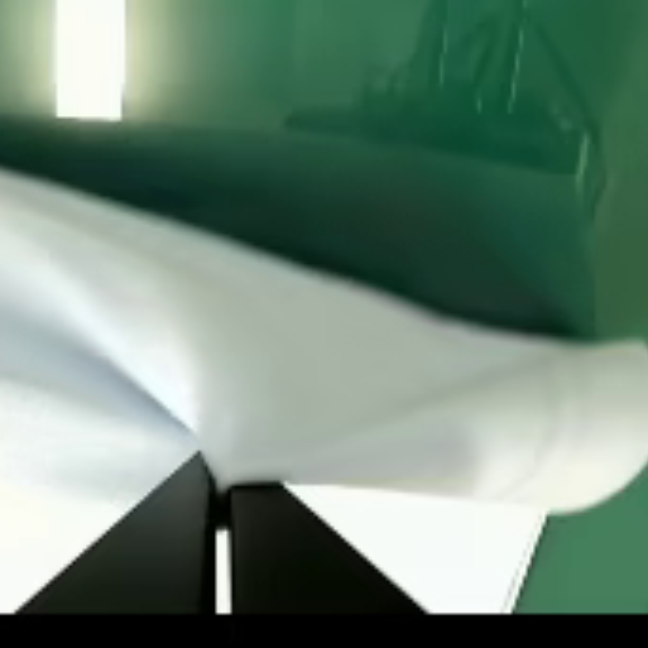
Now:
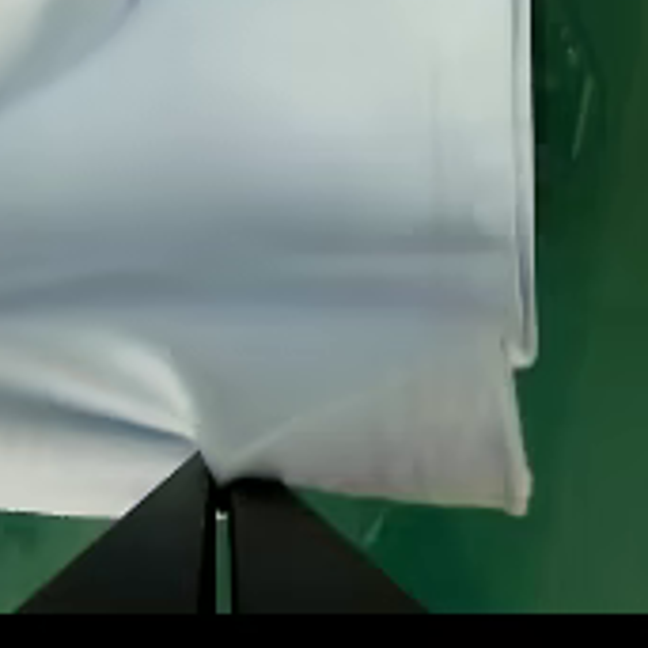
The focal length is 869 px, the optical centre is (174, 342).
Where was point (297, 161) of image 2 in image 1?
out of view
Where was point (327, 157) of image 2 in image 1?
out of view
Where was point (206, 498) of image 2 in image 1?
on the gripper
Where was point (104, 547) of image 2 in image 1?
on the gripper
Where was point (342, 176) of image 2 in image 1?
out of view
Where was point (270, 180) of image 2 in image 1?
out of view
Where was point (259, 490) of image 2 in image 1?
on the gripper
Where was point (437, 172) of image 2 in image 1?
out of view
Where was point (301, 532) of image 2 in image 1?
on the gripper
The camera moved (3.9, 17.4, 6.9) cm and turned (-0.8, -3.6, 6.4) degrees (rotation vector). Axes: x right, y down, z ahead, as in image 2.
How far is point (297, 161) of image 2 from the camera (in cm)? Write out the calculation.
In image 1: out of view, so can't triangulate
Depth by eye ~ 23.8 cm
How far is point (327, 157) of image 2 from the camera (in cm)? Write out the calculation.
In image 1: out of view, so can't triangulate
Depth by eye ~ 23.7 cm
